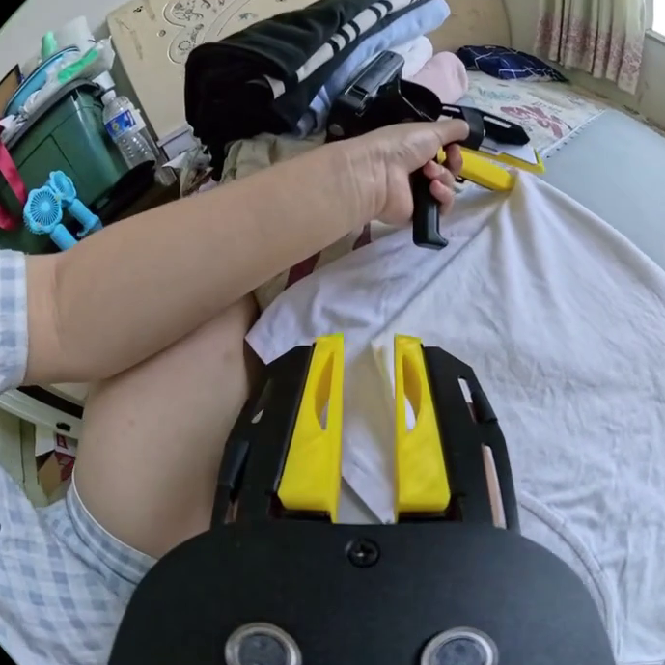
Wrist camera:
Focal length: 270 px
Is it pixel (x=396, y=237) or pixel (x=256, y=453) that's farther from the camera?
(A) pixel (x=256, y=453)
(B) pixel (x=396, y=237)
B
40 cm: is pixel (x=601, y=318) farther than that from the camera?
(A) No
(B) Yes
A
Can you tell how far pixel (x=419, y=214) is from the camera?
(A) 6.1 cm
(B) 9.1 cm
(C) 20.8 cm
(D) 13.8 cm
C
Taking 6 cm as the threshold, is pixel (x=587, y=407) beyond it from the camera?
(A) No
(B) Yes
B
